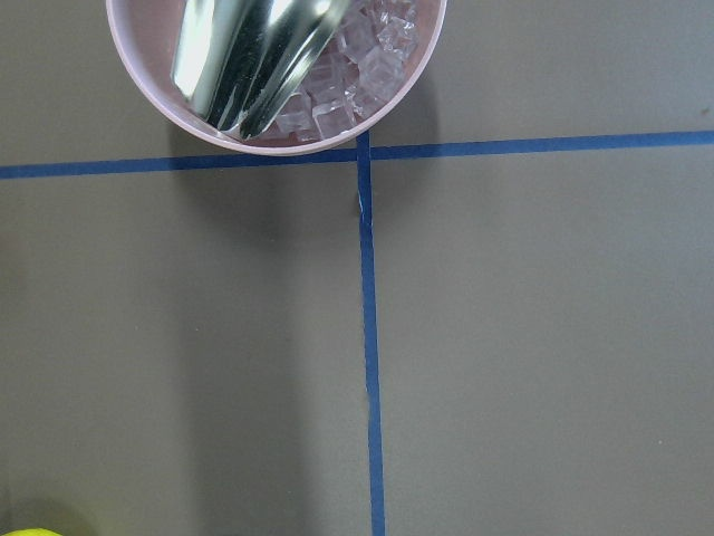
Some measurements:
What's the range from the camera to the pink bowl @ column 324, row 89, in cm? 34 centimeters
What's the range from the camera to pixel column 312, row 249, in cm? 39 centimeters
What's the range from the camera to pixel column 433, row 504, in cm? 39 centimeters
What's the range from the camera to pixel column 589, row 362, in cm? 39 centimeters
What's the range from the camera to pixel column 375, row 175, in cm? 39 centimeters
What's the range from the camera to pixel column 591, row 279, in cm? 39 centimeters
